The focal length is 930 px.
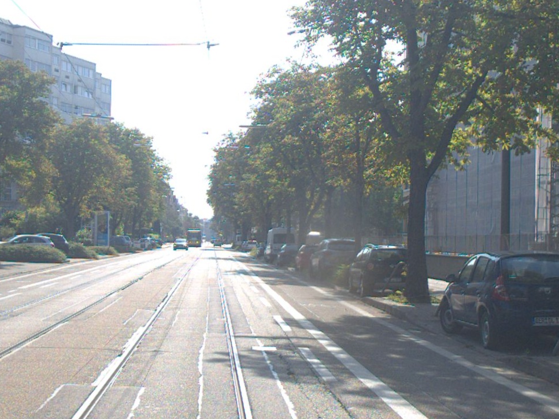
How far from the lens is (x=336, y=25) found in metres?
22.3

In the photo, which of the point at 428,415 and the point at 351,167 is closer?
the point at 428,415

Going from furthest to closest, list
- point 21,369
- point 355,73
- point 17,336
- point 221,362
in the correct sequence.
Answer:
1. point 355,73
2. point 17,336
3. point 221,362
4. point 21,369

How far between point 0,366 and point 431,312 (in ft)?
40.3

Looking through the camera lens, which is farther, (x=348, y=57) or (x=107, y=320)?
(x=348, y=57)

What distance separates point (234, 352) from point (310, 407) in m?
4.79

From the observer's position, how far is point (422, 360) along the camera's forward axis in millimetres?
13197

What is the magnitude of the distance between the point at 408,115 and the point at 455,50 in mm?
4010

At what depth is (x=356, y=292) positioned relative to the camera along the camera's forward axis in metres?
29.8

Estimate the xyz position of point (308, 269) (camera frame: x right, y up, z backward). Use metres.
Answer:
(1.36, -2.68, -44.17)

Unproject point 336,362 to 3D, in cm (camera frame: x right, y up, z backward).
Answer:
(74, -191, -1225)

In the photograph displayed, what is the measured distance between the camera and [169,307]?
21.2 m

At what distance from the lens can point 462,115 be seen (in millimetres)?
25146

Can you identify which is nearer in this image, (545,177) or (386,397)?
(386,397)

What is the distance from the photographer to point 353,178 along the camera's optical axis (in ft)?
117

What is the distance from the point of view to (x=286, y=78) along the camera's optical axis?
5238 cm

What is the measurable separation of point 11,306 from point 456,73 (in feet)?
36.8

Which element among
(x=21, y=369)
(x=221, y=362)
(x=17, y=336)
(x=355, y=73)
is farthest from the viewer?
(x=355, y=73)

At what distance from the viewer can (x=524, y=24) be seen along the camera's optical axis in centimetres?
2082

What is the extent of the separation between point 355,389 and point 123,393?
239 cm

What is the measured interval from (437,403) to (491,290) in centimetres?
621

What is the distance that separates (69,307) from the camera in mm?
20436

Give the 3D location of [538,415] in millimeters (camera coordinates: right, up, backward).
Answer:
(2438, -1852, -8907)
